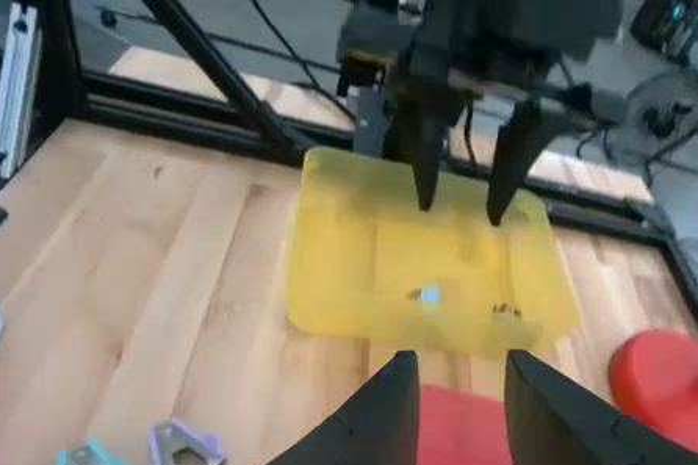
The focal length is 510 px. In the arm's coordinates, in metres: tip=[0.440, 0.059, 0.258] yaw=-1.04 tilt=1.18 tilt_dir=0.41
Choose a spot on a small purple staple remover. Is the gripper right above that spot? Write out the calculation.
Small purple staple remover: pixel (174, 439)
Spot straight below the gripper: below the picture
Error right in the picture ≈ -0.104 m
Error up in the picture ≈ 0.100 m
Picture right, in the arm's axes = (cos(yaw), sin(yaw)) = (cos(-1.04), sin(-1.04)) = (0.506, -0.862)
Picture up, in the arm's axes = (-sin(yaw), cos(yaw)) = (0.862, 0.506)
Move = error right · picture right + error up · picture up = -0.104 · (0.506, -0.862) + 0.100 · (0.862, 0.506) = (0.034, 0.140) m
Target = tip + move = (0.440, 0.059) + (0.034, 0.140) = (0.474, 0.199) m
Length of the move = √(0.034² + 0.140²) = 0.144 m
Lined up (within 0.02 m)? 0.144 ≥ 0.02, so no
